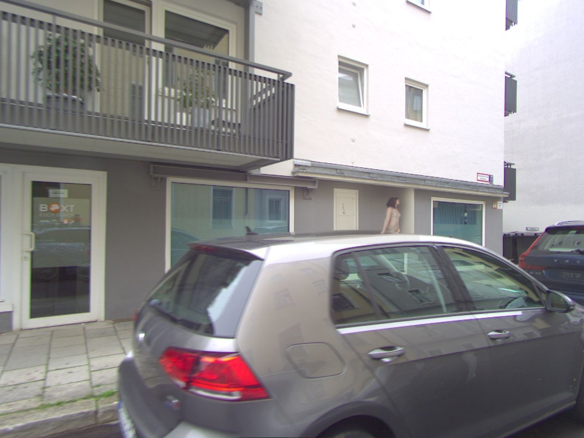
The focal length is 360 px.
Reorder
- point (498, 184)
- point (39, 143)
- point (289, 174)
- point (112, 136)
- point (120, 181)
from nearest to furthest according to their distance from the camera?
point (112, 136) < point (39, 143) < point (120, 181) < point (289, 174) < point (498, 184)

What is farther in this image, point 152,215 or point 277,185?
point 277,185

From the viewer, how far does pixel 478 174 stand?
10.2 m

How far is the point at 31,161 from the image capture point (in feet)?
14.9

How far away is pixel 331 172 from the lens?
703 cm

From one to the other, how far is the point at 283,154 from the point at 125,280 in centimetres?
287

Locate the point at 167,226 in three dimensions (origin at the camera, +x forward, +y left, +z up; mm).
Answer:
(5602, 1976, -115)

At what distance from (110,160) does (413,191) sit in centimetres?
656

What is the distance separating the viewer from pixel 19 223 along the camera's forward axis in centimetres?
447

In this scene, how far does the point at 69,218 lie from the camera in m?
4.80

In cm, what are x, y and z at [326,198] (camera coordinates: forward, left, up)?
(719, -67, 39)

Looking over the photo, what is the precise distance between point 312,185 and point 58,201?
415 cm

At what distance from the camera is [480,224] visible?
10249 millimetres

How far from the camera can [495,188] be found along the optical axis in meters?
10.7

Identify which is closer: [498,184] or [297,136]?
[297,136]

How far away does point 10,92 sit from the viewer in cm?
322

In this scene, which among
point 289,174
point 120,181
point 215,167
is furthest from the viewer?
point 289,174

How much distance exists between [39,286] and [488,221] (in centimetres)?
1211

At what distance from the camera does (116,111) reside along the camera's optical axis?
3808 mm

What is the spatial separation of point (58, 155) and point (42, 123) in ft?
4.69

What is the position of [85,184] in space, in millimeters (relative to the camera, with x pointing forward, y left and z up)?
(4933, 2899, 473)

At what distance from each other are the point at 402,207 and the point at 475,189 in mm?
2663

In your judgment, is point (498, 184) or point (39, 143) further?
point (498, 184)
